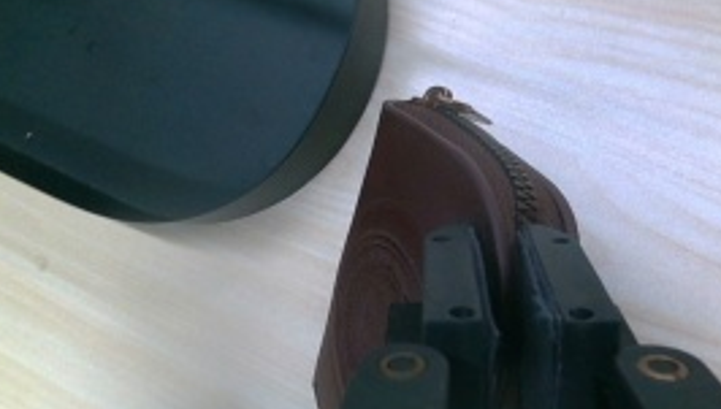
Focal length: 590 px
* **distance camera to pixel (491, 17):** 20.2 centimeters
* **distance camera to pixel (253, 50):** 22.9 centimeters
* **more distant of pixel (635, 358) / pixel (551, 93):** Pixel (551, 93)
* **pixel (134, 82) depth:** 24.6 centimeters
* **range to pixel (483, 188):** 13.3 centimeters
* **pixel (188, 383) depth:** 23.4 centimeters
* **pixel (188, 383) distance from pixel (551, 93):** 17.2 centimeters
